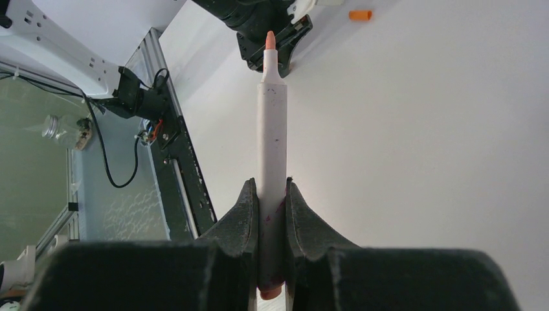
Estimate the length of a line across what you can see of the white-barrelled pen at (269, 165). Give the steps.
Real size: about 1.1 cm
Edge pixels: (258, 165), (286, 165)
Size in the image = 286 - 258 = 28 px
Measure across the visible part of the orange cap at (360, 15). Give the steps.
Real size: about 3.3 cm
Edge pixels: (348, 15), (371, 15)
Size in the image = 371 - 348 = 23 px
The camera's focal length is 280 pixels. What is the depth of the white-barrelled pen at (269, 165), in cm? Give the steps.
Depth = focal length * real size / size in the image = 280 * 1.1 / 28 = 11.0 cm
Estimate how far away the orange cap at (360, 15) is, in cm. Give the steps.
Depth = focal length * real size / size in the image = 280 * 3.3 / 23 = 40.2 cm
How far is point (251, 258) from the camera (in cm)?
7.0
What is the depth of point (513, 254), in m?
0.25
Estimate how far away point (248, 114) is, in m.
0.49
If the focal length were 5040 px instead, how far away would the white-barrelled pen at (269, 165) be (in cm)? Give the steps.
Depth = focal length * real size / size in the image = 5040 * 1.1 / 28 = 198.0 cm
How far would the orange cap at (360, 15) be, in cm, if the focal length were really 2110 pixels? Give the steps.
Depth = focal length * real size / size in the image = 2110 * 3.3 / 23 = 302.7 cm
